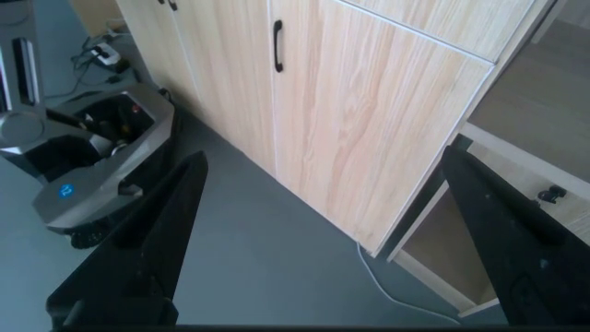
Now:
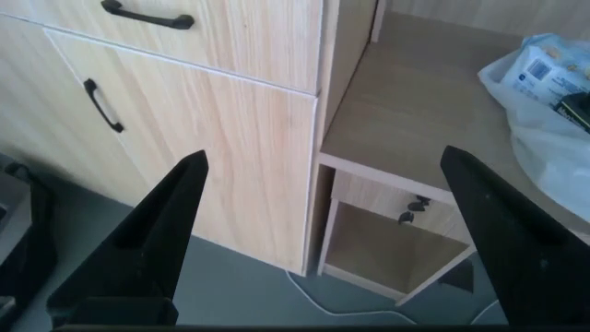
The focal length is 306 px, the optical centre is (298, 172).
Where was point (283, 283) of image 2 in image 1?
[351, 258]
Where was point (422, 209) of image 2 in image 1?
[553, 201]
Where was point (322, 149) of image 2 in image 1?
[469, 120]
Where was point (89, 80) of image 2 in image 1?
[279, 21]
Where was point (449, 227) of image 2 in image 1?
[572, 229]
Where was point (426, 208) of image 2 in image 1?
[558, 201]
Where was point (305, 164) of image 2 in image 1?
[446, 131]
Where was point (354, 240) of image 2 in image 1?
[434, 238]
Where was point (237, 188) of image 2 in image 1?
[360, 145]
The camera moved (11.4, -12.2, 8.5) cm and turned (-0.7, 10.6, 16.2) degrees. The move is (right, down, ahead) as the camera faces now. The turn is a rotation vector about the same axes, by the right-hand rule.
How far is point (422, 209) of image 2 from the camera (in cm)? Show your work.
Same point in image 1: (553, 201)
Lens distortion: small
Without the rotation = (553, 201) rotated by (0.7, -10.6, -16.2) degrees = (467, 138)
Parallax in y = 138 - 209 = -71 px
Pixels from centre = 138 - 172 = -34 px
Depth = (focal length · move down - pixels from centre · move ahead) / parallax = (306 · (-12.2) - (-34) · 8.5) / (-71) = (-3733.2 - (-289)) / (-71) = -3444.2 / (-71) = 48.5 cm
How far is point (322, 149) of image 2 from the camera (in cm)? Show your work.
Same point in image 1: (469, 120)
Lens distortion: small
Without the rotation = (469, 120) rotated by (0.7, -10.6, -16.2) degrees = (382, 85)
Parallax in y = 85 - 149 = -64 px
Pixels from centre = 85 - 172 = -87 px
Depth = (focal length · move down - pixels from centre · move ahead) / parallax = (306 · (-12.2) - (-87) · 8.5) / (-64) = (-3733.2 - (-739.5)) / (-64) = -2993.7 / (-64) = 46.8 cm
